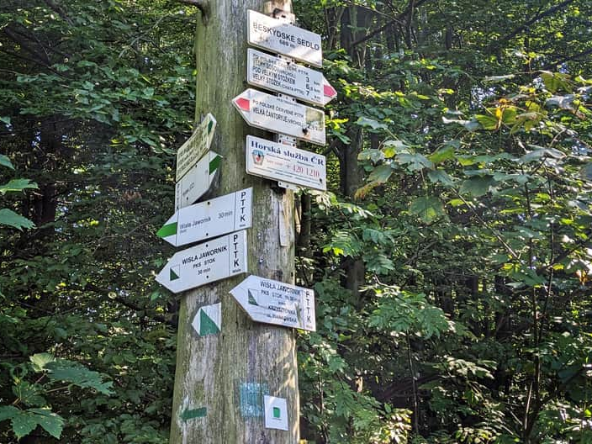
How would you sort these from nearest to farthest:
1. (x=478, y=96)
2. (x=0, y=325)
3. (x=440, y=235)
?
(x=0, y=325)
(x=440, y=235)
(x=478, y=96)

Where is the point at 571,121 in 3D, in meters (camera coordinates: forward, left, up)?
(5.51, -2.72, 0.99)

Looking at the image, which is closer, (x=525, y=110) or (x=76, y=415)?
(x=525, y=110)

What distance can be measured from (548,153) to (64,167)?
563 centimetres

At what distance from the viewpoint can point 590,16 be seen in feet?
26.9

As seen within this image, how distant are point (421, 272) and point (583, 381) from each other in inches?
107

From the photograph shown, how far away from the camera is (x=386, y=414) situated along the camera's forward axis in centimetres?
562

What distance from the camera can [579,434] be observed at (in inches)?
172

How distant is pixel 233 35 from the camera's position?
2.32 m

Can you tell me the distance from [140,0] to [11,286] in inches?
160

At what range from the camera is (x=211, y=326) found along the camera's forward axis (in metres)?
2.00

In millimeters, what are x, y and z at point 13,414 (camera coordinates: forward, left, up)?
(2248, 1099, -751)

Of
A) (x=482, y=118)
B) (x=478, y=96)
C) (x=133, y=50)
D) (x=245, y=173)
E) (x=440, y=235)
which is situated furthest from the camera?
(x=478, y=96)

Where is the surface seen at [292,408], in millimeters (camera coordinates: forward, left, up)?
(1967, 13, -646)

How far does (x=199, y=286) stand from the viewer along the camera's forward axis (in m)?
2.08

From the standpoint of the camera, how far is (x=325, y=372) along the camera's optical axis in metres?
4.85

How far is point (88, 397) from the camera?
480 centimetres

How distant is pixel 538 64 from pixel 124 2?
6013 millimetres

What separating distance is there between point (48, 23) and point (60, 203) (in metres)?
2.47

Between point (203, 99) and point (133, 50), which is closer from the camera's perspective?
point (203, 99)

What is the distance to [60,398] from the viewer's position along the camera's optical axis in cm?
483

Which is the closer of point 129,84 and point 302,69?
point 302,69

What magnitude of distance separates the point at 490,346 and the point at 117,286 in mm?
4772
